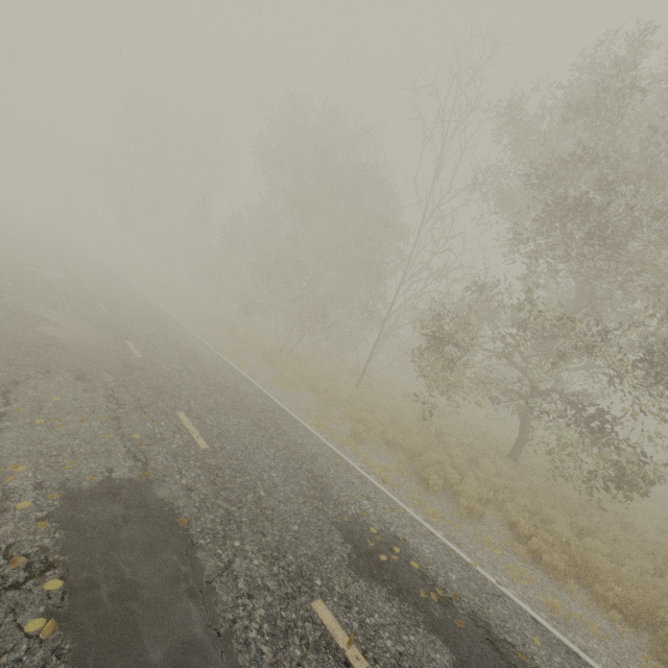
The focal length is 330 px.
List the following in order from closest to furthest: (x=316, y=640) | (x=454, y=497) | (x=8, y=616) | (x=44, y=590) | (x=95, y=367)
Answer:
(x=8, y=616) → (x=44, y=590) → (x=316, y=640) → (x=95, y=367) → (x=454, y=497)

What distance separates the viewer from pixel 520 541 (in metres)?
8.10

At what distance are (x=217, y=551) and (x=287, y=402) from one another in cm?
738

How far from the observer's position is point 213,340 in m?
16.5

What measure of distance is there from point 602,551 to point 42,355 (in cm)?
1484

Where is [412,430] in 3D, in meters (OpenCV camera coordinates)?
(3.09, 3.78, 13.09)

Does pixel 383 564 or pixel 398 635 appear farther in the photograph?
pixel 383 564

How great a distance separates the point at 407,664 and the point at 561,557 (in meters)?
6.33

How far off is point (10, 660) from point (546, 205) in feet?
41.1

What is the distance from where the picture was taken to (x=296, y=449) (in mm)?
7992

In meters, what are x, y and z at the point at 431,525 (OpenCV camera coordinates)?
(2.12, 4.17, 7.27)

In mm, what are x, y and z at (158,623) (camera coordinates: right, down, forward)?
(-1732, 2852, 3289)

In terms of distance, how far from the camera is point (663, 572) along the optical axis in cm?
901

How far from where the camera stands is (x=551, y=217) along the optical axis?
32.0ft

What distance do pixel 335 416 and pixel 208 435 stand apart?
5.54m

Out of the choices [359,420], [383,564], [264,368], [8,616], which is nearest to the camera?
[8,616]

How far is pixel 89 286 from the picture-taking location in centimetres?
1691

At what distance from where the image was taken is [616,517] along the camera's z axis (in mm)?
11422

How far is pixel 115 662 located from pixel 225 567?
1.37m

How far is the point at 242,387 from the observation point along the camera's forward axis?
10.8 metres

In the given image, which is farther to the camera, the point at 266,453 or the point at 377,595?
the point at 266,453

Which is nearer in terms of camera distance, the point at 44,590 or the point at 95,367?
the point at 44,590

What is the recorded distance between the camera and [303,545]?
4969mm
